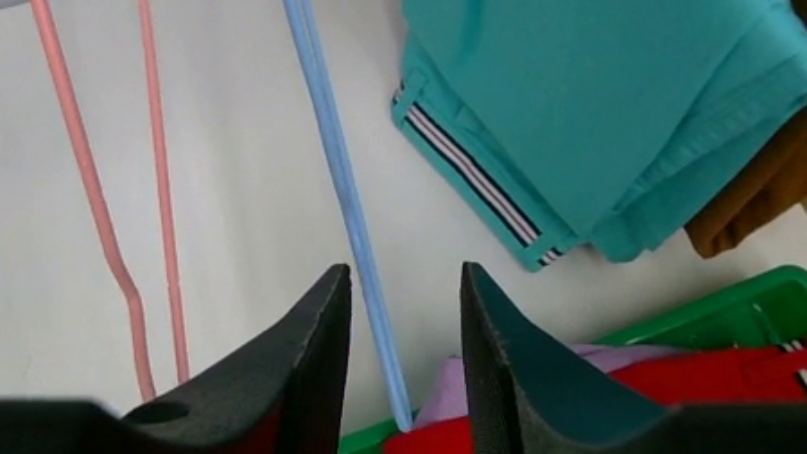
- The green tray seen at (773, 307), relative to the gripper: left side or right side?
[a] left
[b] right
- b
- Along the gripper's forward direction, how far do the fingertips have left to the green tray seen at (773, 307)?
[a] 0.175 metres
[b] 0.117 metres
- a
